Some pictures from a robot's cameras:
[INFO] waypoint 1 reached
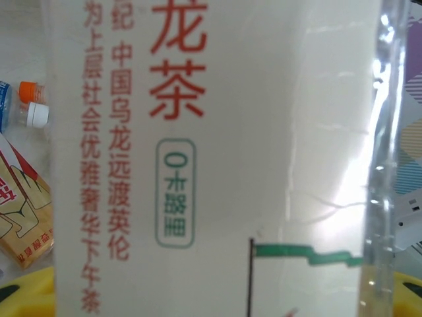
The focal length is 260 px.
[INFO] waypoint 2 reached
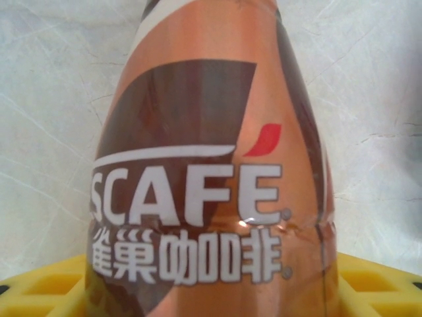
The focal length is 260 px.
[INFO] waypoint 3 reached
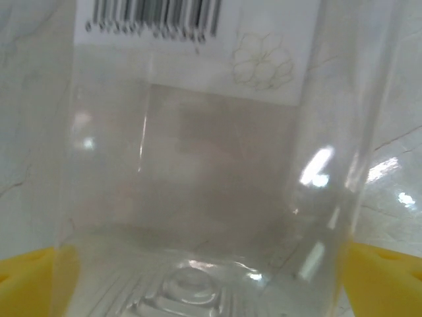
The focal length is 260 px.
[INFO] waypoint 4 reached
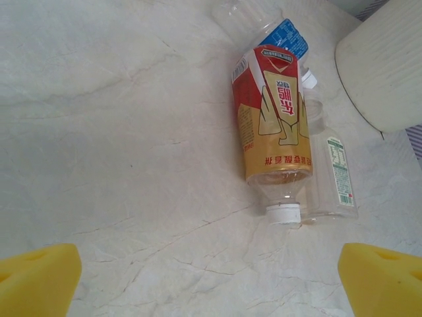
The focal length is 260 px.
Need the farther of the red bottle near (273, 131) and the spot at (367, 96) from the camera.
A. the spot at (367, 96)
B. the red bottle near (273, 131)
A
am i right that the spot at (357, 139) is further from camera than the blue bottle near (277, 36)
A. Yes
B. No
A
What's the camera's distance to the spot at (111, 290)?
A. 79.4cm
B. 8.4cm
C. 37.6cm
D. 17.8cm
D
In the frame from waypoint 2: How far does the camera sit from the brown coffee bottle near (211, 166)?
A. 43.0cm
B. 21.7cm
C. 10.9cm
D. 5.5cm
D
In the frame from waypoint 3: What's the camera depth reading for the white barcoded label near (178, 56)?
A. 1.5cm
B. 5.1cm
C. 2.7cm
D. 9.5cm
D
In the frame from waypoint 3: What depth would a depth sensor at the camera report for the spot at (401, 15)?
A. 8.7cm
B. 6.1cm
A
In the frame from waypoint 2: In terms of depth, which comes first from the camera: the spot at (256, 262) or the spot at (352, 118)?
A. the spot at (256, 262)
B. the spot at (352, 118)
A
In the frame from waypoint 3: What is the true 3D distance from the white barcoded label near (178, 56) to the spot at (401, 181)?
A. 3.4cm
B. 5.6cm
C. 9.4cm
C
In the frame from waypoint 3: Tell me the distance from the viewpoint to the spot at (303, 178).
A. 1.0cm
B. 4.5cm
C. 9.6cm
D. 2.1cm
C
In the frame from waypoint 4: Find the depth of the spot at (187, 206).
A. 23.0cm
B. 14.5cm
A
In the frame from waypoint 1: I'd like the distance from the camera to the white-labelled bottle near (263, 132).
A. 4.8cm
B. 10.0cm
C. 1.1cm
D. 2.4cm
A
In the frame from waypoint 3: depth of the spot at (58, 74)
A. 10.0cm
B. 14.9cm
A
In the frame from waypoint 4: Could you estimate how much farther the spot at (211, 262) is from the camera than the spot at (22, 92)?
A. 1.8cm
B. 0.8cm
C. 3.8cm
C
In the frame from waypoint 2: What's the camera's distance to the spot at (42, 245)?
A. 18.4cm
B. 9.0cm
B
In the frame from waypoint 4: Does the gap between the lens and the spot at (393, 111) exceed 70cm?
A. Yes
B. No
B
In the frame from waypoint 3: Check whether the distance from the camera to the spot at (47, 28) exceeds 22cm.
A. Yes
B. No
B
